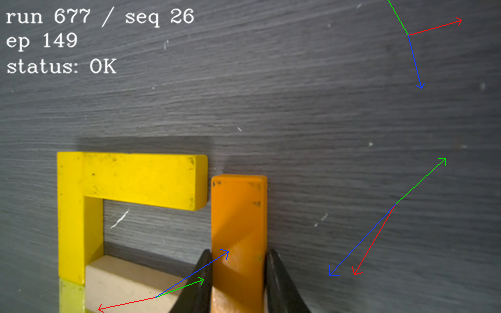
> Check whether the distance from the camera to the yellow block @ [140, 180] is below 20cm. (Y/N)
Y
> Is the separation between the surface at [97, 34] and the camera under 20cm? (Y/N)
Y
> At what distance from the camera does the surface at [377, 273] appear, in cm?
8.2
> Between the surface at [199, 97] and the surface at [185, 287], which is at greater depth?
surface at [199, 97]
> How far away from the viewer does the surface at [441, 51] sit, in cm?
7.4
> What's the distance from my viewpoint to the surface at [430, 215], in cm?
7.6
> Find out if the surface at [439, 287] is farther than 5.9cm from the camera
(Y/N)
Y
